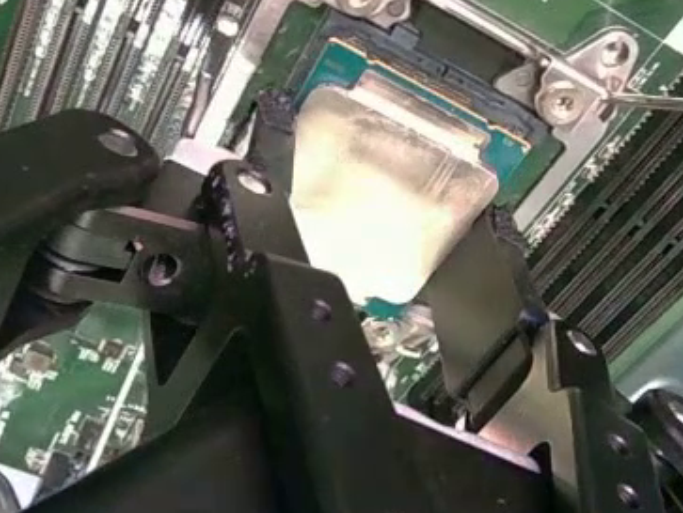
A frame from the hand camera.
Question: What is the distance between the camera and the cpu at (388, 183)? Tell me briefly.
Answer: Close to 14.5 centimetres.

Question: Depth estimate for the point at (311, 254), please. Tell me briefly.
Answer: 15.4 centimetres from the camera.

Question: Estimate how far the cpu at (388, 183) lies from the point at (311, 254) in the physical scene. Tell me briefly.
Answer: Best guess: 2.2 centimetres.

Question: How far is the point at (655, 196) located from the point at (260, 382)? Tell me briefly.
Answer: About 11.9 centimetres, straight-line.

Question: What distance is the point at (320, 440) from the camera at? Answer in a sentence.
Answer: It's roughly 6.9 centimetres from the lens.

Question: What's the additional depth of the point at (655, 196) compared with the point at (260, 382)? Tell me briefly.
Answer: 8.6 centimetres.

Question: distance camera the point at (476, 457)
Tell me briefly.
Answer: Somewhere near 9.0 centimetres.

Question: How far away does the point at (175, 324) sit from the point where this was shot? Tell me briefly.
Answer: 10.8 centimetres or so.

